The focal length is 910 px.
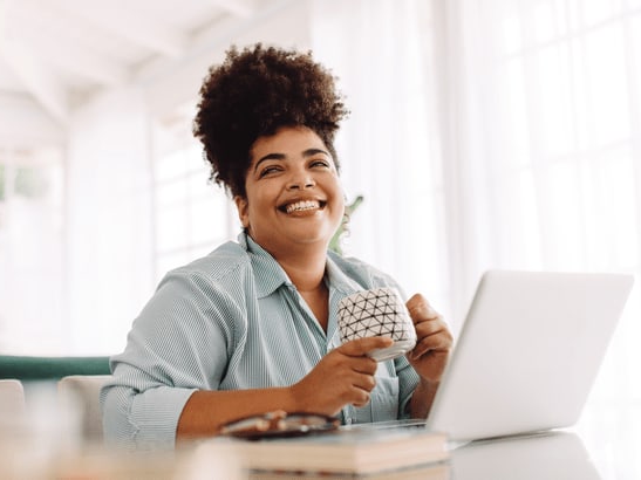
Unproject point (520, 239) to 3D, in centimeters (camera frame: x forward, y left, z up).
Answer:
(356, -78, 0)

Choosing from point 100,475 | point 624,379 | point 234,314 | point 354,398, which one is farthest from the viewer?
point 624,379

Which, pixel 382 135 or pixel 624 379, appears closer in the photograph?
pixel 624 379

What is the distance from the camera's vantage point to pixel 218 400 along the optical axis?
4.02ft

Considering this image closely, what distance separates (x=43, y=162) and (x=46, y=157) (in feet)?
0.15

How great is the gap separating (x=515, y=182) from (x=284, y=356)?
232 centimetres

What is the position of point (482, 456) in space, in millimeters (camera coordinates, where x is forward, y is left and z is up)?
(1055, -186, -249)

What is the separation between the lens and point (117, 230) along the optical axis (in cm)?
673

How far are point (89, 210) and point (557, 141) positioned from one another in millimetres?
4365

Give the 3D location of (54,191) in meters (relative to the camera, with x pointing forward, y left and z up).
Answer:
(7.38, 2.20, 0.40)

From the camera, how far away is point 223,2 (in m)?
5.21

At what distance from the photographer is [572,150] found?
3394 millimetres

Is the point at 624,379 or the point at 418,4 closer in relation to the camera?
the point at 624,379

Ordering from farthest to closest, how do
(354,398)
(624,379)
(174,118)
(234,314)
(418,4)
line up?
(174,118) > (418,4) > (624,379) > (234,314) > (354,398)

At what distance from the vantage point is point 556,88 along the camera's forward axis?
11.4 feet

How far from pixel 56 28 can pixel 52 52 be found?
0.33 m

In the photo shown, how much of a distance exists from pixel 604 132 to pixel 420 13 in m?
1.26

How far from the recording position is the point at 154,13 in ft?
18.7

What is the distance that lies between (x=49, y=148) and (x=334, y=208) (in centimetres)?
618

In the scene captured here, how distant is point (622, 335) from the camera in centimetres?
313

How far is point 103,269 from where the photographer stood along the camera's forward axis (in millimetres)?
6740

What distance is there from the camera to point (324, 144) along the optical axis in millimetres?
1674

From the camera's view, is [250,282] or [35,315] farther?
[35,315]
